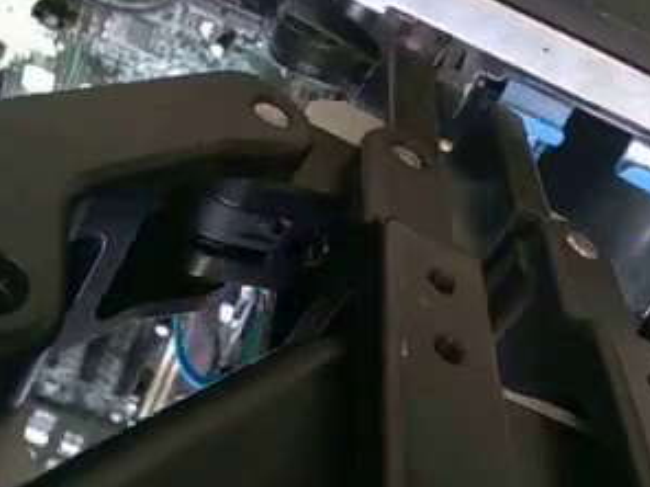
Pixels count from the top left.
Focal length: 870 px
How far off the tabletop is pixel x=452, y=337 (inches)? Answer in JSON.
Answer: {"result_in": 10.0}
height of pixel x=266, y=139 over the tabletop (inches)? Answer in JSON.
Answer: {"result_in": 9.0}
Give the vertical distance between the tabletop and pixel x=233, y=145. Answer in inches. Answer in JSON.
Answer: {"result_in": 9.2}
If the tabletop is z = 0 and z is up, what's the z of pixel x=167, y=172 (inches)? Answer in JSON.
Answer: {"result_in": 9.6}
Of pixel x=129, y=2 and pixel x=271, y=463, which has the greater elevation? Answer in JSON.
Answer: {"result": "pixel x=271, y=463"}
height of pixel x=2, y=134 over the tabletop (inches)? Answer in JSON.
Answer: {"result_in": 9.9}
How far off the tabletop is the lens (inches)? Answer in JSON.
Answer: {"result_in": 12.5}
